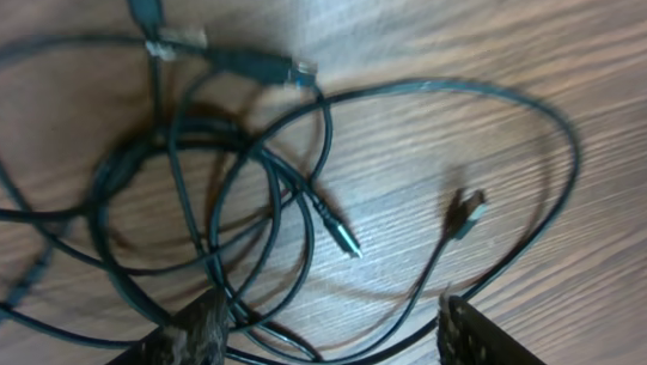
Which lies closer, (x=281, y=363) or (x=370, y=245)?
(x=370, y=245)

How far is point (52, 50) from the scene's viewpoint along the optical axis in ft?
0.545

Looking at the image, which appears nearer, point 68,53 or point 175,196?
point 68,53

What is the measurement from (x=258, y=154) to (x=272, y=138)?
11mm

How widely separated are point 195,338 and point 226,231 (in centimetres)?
13.7

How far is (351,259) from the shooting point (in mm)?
226

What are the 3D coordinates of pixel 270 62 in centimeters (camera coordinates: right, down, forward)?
(-2.3, -5.3, 17.4)

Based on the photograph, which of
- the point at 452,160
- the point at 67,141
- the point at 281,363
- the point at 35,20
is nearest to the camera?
the point at 35,20

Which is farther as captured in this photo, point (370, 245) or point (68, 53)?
point (370, 245)

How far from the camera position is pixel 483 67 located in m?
0.193

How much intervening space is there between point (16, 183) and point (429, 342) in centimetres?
25.4

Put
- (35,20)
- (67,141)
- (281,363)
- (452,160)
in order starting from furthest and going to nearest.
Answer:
(281,363) > (452,160) > (67,141) > (35,20)

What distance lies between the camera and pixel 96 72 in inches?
6.74

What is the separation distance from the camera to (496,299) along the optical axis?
257mm

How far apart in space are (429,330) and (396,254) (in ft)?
0.221

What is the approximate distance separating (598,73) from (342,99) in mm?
143

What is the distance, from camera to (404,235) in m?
0.226

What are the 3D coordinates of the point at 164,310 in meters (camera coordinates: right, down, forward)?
(-0.088, 0.071, 0.221)

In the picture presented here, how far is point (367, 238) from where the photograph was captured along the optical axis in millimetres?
224

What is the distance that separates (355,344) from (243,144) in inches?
5.96

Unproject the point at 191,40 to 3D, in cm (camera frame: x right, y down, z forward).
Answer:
(-5.8, -6.2, 17.1)

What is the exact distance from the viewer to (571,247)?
24.8 cm

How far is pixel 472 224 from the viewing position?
21.1cm
